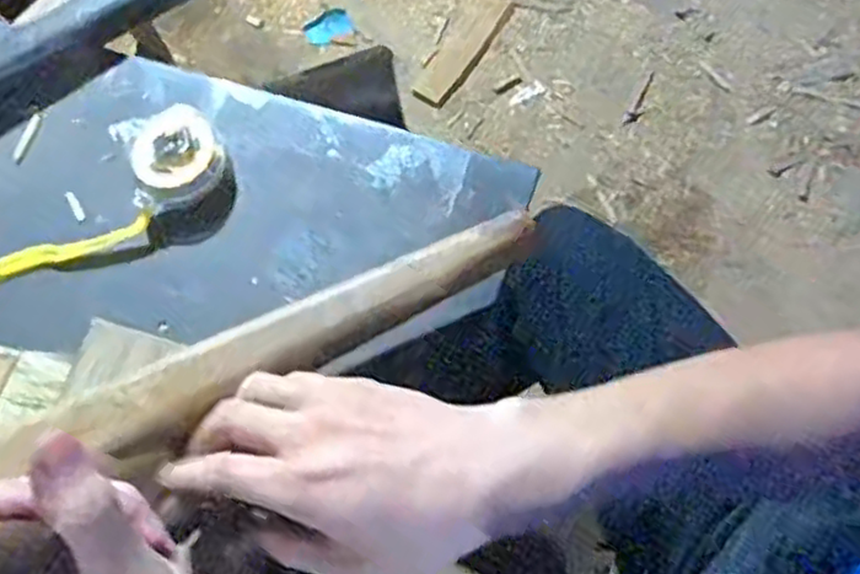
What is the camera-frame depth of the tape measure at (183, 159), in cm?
50.3
